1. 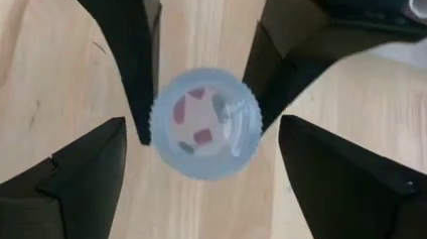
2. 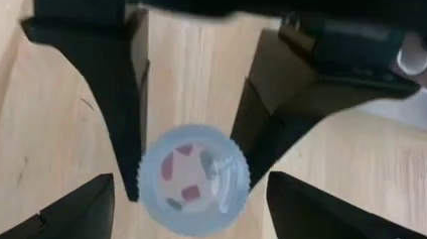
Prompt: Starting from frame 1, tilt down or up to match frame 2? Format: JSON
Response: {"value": "up"}

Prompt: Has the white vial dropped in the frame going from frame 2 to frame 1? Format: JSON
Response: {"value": "no"}

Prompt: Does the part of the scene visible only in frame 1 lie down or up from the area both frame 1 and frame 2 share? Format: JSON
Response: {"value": "down"}

